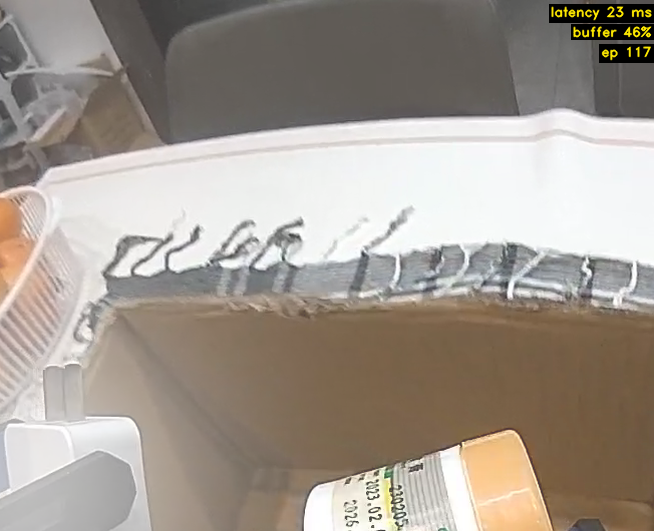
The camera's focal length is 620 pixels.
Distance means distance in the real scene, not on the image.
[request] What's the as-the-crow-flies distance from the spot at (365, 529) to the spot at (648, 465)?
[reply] 0.189 metres.
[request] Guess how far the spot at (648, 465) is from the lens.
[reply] 0.223 metres.
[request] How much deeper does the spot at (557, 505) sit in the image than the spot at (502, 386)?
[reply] 0.049 metres.
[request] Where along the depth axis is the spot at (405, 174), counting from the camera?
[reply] 0.502 metres.
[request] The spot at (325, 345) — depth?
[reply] 0.227 metres.
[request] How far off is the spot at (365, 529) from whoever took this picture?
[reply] 0.091 metres.
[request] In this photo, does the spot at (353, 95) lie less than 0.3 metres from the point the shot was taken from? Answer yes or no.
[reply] No.
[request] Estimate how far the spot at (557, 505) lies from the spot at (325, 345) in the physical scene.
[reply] 0.142 metres.
